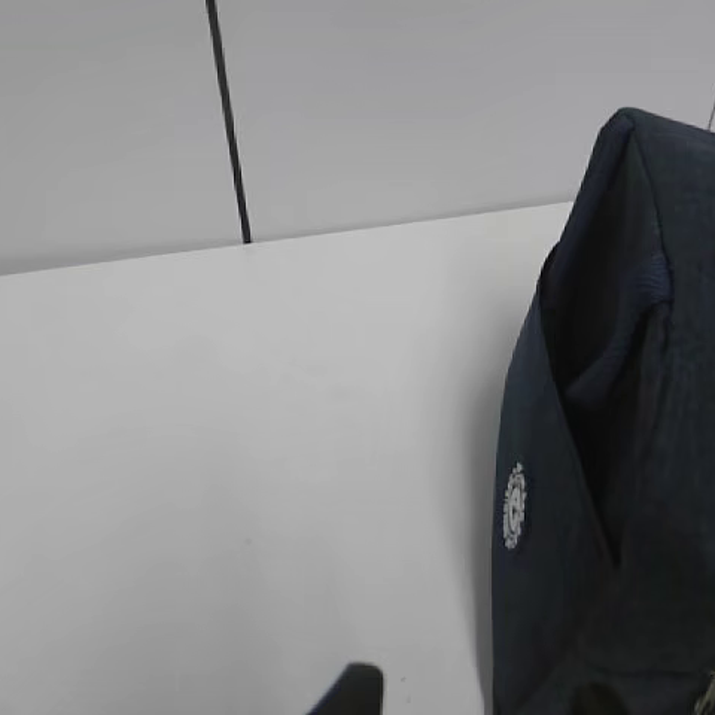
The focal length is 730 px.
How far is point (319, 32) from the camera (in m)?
0.457
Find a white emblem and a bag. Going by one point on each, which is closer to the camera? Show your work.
White emblem: at (514, 499), depth ≈ 30.4 cm
Bag: at (666, 569), depth ≈ 20.7 cm
Compare the depths: 20.7 < 30.4
Closer to the camera: bag
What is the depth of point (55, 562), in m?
0.339
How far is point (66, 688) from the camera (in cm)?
29.7
